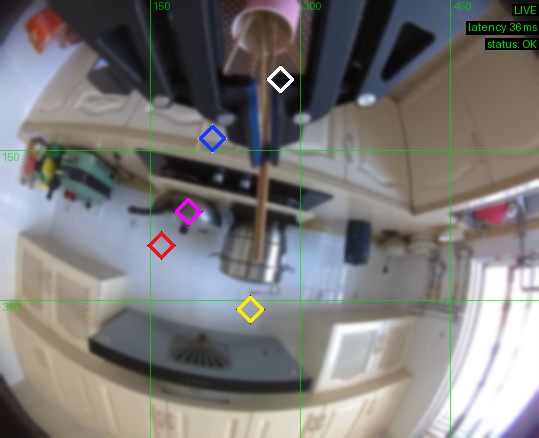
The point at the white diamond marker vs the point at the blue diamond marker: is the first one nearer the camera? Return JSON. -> {"estimate": true}
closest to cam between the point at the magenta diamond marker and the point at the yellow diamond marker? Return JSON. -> {"estimate": "point at the magenta diamond marker"}
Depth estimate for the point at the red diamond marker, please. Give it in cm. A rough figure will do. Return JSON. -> {"estimate_cm": 105}
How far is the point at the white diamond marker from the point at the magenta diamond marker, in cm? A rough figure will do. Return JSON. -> {"estimate_cm": 72}
